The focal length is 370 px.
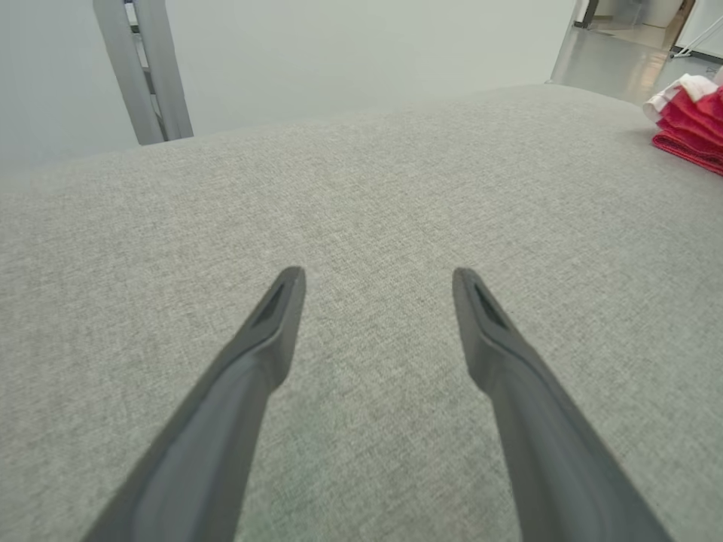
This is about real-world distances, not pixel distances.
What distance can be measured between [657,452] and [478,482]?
0.07m

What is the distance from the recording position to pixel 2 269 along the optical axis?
15.5 cm

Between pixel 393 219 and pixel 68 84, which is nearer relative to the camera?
pixel 393 219

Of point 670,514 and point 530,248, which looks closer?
point 670,514

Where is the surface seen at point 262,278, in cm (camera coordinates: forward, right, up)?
(16.0, -4.3, -0.3)

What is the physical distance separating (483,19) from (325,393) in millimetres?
899

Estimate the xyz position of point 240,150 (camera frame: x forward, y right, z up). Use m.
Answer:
(0.262, -0.086, 0.086)

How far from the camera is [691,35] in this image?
273.6 cm

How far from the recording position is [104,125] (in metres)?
0.48

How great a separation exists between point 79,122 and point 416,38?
1.909 ft

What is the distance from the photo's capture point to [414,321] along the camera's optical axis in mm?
150

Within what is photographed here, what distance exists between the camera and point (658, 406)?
5.24 inches

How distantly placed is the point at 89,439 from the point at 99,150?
1.704 ft

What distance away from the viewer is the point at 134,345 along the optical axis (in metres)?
0.13

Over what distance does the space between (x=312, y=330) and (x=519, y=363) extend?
84 millimetres

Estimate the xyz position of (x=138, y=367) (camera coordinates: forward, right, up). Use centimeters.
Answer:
(12.6, -7.6, -3.3)

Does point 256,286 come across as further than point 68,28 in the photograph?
No

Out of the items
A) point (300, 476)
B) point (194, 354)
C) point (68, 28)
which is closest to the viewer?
point (300, 476)

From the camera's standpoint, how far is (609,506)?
0.05 meters

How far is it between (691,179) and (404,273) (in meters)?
0.28

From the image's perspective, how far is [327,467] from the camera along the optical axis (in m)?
0.11

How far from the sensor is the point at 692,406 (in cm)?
13.5

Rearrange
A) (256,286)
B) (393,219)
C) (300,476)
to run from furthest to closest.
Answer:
(393,219)
(256,286)
(300,476)
